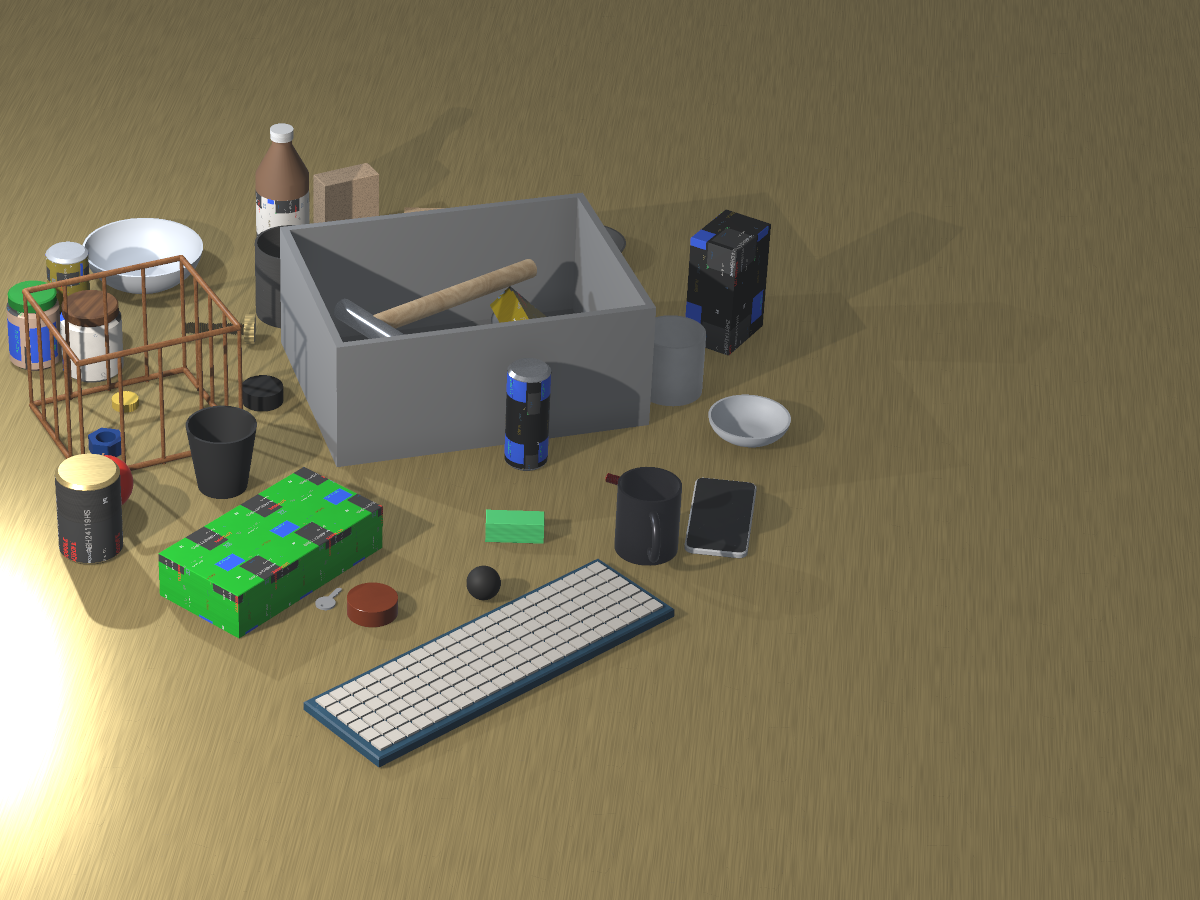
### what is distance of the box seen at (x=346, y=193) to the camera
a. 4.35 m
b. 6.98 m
a.

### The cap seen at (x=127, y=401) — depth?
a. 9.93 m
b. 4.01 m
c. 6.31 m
b.

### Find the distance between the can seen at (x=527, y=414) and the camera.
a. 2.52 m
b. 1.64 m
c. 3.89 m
c.

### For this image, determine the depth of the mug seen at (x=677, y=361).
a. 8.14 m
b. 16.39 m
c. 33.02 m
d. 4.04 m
d.

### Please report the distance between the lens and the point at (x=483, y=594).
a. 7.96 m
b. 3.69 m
b.

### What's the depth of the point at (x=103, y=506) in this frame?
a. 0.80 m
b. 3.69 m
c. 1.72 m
b.

